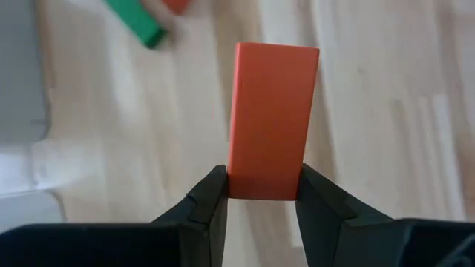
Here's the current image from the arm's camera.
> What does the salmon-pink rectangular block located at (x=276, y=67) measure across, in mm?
28mm
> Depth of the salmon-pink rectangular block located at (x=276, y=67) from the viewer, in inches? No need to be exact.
3in
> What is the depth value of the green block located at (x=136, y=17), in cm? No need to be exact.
22cm
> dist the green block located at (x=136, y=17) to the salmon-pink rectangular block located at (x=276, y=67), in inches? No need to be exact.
8in
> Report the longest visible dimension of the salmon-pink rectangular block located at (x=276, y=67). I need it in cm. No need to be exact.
6cm
